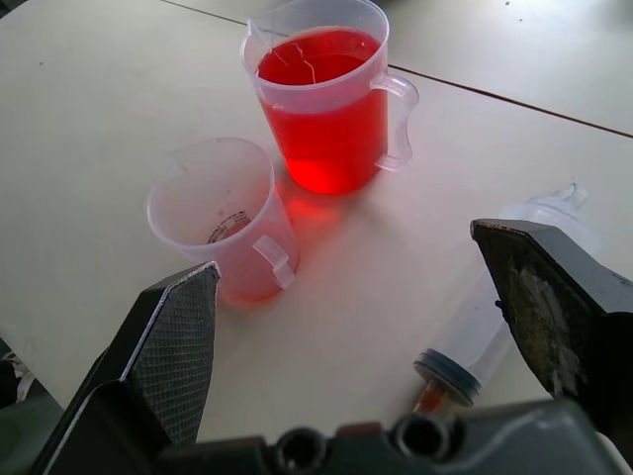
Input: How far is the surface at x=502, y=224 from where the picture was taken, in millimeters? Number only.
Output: 91
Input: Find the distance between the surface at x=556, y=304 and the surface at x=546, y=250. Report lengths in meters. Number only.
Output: 0.010
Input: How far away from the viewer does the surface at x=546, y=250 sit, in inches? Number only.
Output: 2.8
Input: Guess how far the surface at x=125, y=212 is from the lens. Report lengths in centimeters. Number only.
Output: 32.3
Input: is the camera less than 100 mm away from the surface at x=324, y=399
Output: No
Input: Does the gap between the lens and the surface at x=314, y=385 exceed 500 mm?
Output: No
